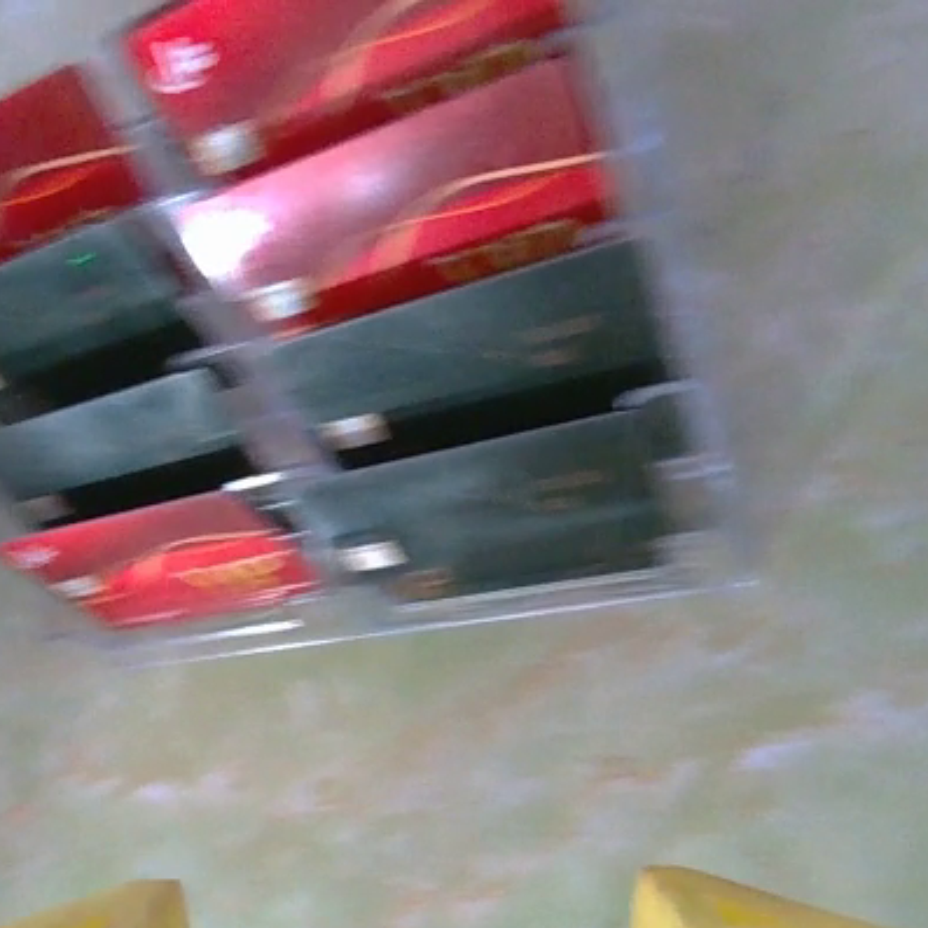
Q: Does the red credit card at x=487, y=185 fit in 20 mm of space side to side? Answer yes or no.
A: no
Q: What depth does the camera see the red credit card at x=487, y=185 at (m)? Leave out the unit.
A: 0.18
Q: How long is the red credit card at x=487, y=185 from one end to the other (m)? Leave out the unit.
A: 0.09
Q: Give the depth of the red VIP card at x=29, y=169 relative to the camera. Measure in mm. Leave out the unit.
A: 210
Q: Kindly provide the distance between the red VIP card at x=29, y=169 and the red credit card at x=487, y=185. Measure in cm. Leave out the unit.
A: 11
